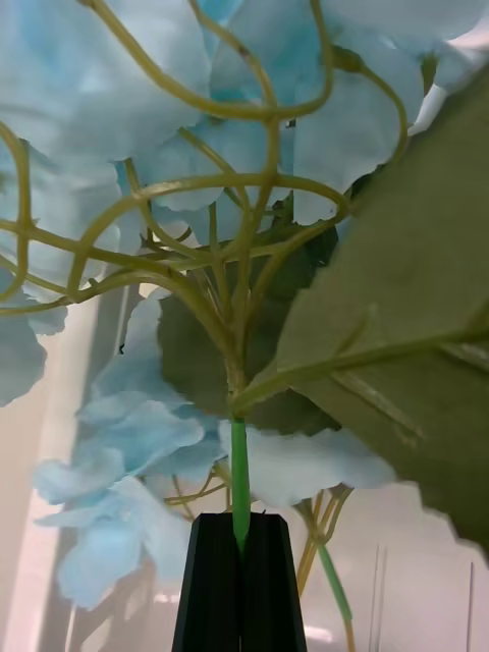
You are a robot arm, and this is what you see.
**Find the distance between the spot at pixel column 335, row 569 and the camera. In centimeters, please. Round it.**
Approximately 23 cm.

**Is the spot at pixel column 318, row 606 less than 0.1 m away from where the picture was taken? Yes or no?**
No.

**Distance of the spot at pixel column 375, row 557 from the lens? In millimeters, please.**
Around 232 mm.

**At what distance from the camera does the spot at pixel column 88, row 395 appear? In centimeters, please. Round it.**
The spot at pixel column 88, row 395 sits about 17 cm away.

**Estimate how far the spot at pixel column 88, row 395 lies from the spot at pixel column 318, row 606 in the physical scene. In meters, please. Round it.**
Approximately 0.19 m.

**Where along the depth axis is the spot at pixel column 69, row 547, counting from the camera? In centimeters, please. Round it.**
Around 17 cm.

